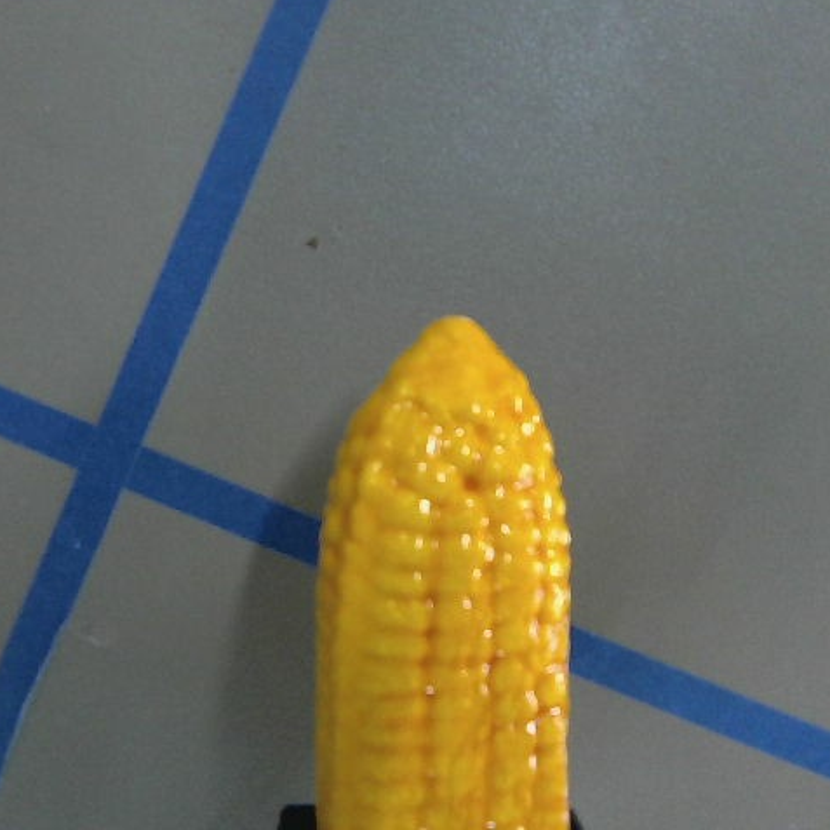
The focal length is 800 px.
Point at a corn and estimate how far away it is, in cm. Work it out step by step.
Position in the image: (444, 576)
Endpoints: (321, 573), (568, 573)
Apparent size = 568 - 321 = 247 px
Physical size ≈ 4.0 cm
Depth = focal length × physical size / apparent size = 800 × 4.0 / 247 = 13.0 cm
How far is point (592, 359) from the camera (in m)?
0.167
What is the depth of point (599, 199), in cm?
16.3
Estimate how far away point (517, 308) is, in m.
0.165
